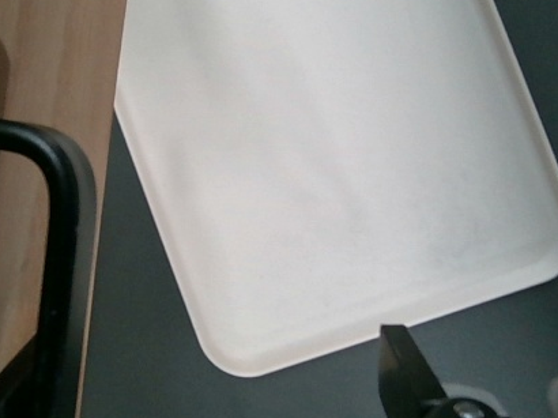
how far is the black bar handle at [64, 236] off the gripper centerline, left or right in millimeters?

31 to the left

Which way in the onboard image, up or down, gets the tool pointing at the black bar handle at [64, 236]?

up

Tell me how far into the scene the black bar handle at [64, 236] sits, measured from the camera. I need it in millimeters.

113

